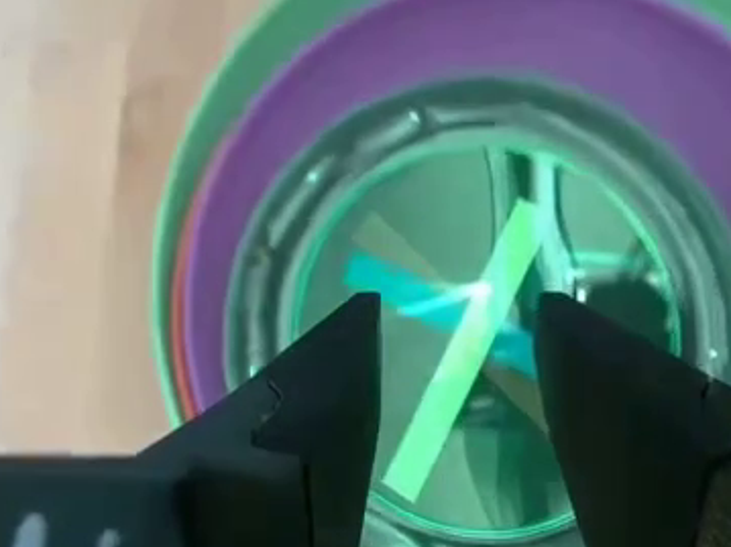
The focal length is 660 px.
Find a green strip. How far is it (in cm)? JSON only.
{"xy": [512, 255], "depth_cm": 21.5}
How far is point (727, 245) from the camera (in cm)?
17.9
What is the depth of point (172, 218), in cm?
22.0
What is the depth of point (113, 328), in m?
0.269
